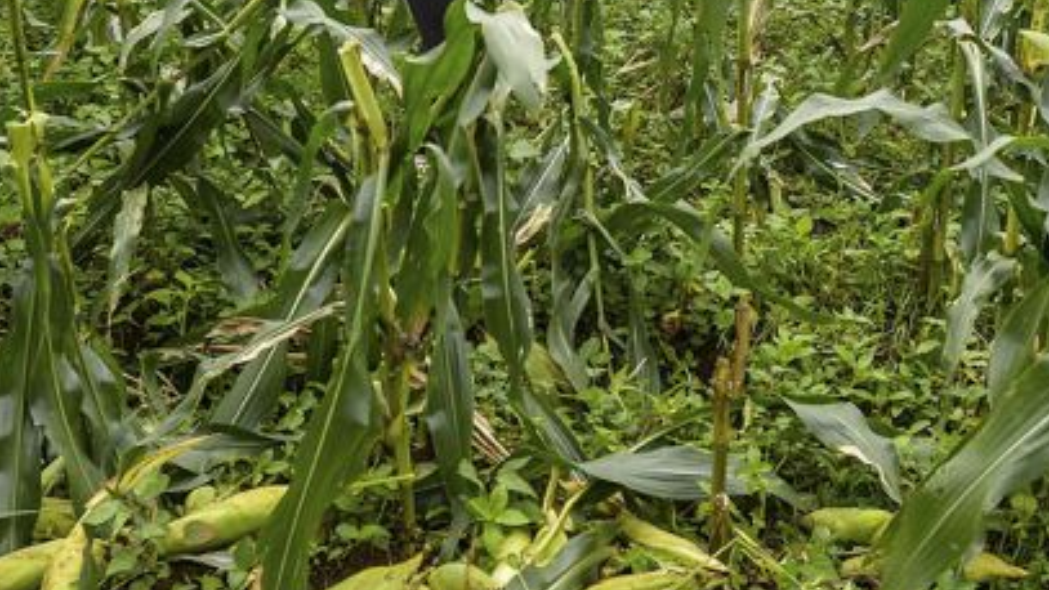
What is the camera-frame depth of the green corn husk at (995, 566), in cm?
292.4
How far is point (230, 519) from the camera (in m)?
3.000
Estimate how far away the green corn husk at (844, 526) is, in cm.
302.5
